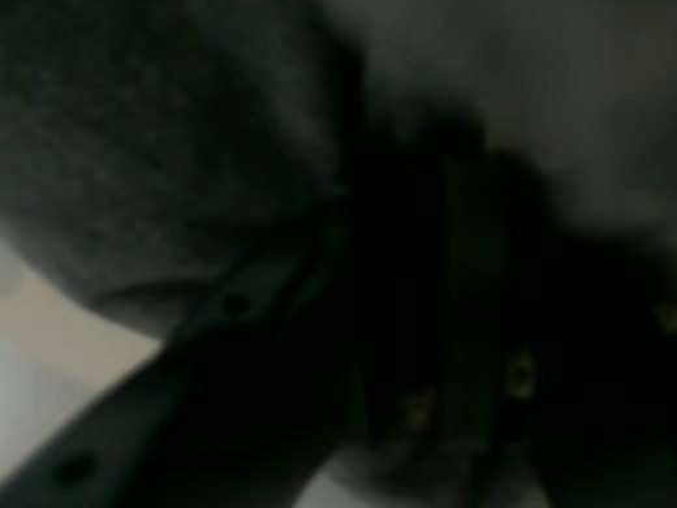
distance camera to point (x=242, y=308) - 8.7 cm
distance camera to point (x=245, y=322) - 8.2 cm
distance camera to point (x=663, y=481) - 6.2 cm
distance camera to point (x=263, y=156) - 10.2 cm
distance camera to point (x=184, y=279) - 10.9 cm
